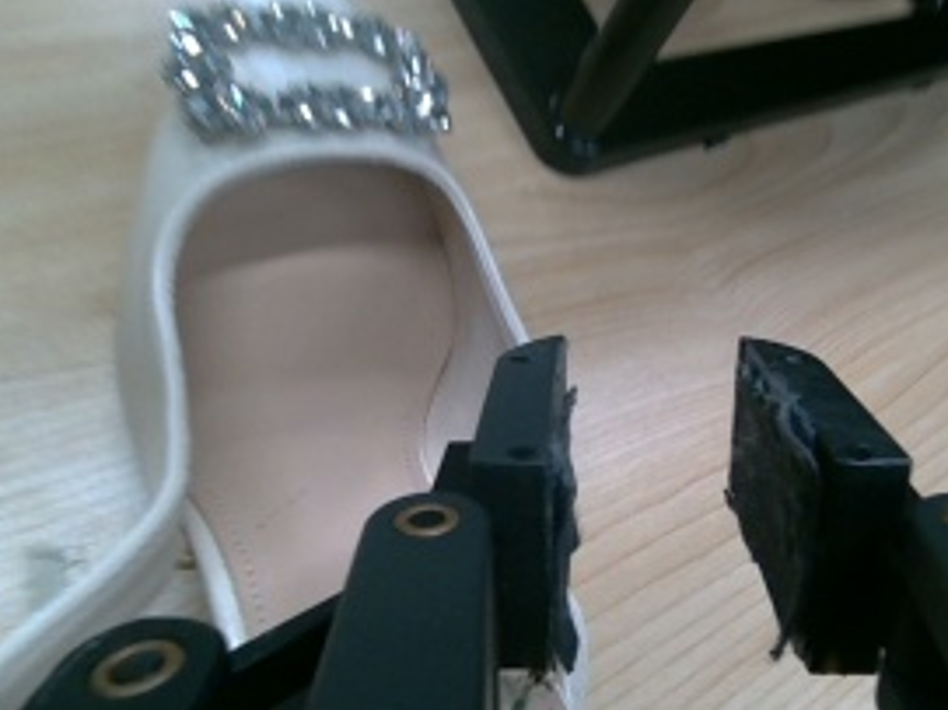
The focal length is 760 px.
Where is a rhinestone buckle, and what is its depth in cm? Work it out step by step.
Pixel: (229, 110)
Opposite edges: (162, 75), (428, 63)
Apparent size = sqrt((428 - 162)^2 + (75 - 63)^2) = 266 px
True size ≈ 5.5 cm
Distance from the camera = focal length * true size / apparent size = 760 * 5.5 / 266 = 15.7 cm
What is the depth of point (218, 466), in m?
0.168
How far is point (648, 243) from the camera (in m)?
0.239
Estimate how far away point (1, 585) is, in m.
0.146
